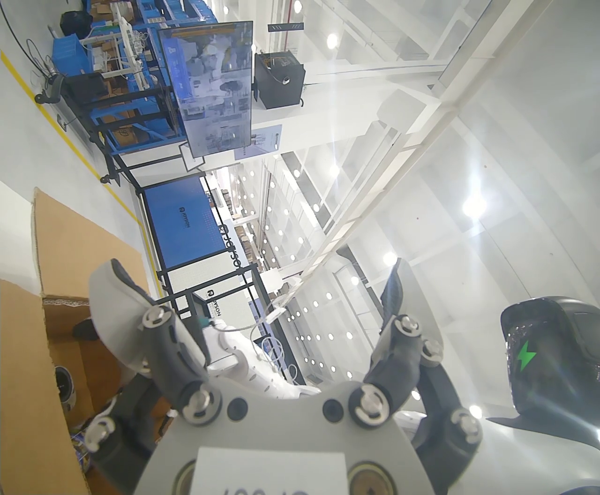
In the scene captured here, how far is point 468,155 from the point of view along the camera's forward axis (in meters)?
3.925

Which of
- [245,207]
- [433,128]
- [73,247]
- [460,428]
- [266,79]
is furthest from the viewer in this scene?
[245,207]

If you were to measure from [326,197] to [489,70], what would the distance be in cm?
367.9

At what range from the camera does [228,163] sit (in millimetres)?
3723

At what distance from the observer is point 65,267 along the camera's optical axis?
24.8 cm

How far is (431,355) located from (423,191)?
18.093 ft

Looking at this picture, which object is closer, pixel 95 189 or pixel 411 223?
pixel 95 189

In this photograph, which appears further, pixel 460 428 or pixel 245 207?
pixel 245 207

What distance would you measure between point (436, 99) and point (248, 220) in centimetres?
462.8

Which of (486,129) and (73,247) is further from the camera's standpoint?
(486,129)

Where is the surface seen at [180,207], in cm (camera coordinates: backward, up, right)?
(-357.4, 70.8, -170.7)

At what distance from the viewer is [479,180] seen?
3.859 metres

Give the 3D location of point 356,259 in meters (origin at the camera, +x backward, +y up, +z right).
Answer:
(-6.057, -0.217, 1.873)

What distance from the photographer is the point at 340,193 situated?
17.857 feet

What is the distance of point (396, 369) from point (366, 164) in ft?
17.536

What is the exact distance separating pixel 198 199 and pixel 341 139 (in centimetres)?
301.2

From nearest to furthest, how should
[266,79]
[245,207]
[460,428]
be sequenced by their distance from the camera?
[460,428] → [266,79] → [245,207]

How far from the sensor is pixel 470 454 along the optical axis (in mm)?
56

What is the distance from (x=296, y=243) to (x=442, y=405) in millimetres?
6446

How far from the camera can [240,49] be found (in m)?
1.951

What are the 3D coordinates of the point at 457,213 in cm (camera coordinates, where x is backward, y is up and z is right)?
(-423.9, 73.9, 332.1)

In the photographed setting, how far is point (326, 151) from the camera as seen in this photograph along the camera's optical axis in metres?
5.150

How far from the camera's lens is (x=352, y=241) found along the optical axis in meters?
6.149
